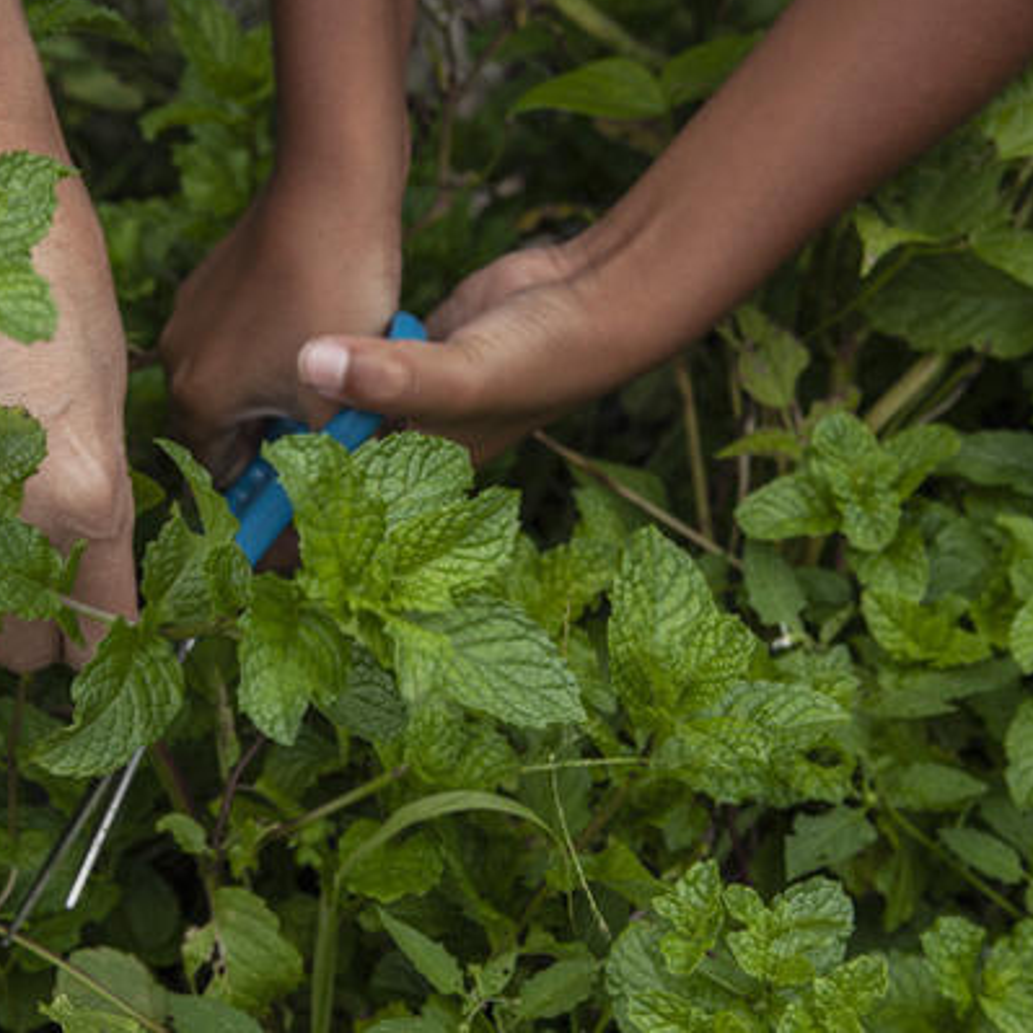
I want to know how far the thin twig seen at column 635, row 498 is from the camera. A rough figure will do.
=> 0.58 metres.
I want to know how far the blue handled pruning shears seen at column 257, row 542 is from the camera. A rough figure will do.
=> 0.54 metres.
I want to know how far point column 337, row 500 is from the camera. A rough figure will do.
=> 0.40 metres.
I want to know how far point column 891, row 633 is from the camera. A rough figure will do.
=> 0.53 metres.
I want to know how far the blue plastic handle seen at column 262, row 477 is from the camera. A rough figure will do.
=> 0.56 metres.
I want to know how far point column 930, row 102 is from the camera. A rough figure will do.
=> 0.55 metres.
